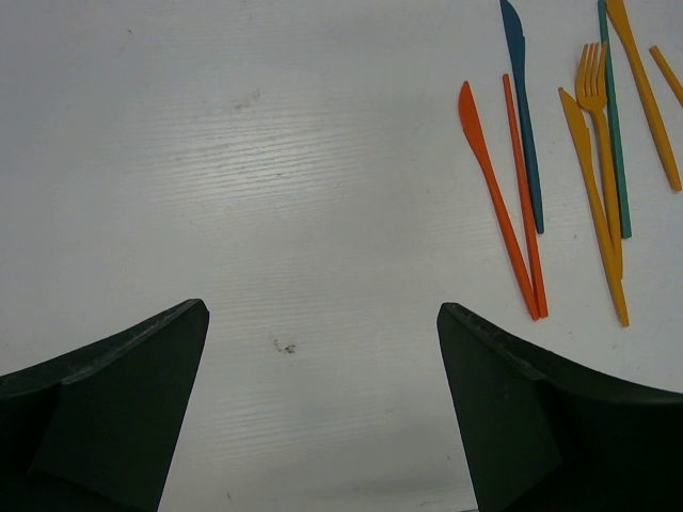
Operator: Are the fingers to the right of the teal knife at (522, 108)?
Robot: no
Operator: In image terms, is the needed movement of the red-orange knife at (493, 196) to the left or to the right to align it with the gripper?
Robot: left
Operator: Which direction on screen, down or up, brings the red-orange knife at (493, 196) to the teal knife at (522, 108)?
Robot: up
